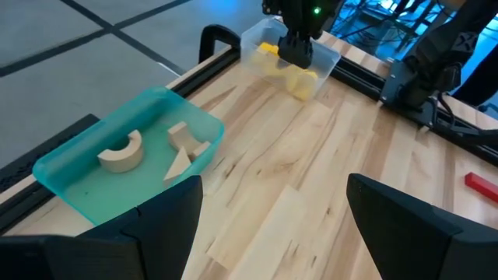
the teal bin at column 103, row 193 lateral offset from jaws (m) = 0.197 left
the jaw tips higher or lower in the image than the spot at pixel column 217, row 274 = higher
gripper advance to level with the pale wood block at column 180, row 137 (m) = 0.251
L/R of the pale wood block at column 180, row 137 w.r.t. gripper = left
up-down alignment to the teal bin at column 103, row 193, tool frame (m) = 0.111 down
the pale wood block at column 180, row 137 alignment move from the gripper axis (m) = 0.114 left, then 0.062 down
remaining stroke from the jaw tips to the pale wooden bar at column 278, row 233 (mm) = 178
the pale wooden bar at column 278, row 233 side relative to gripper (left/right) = right
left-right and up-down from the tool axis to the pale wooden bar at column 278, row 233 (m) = 0.026 right, then 0.173 down
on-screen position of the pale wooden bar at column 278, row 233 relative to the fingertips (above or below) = below
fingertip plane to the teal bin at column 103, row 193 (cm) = 17.7
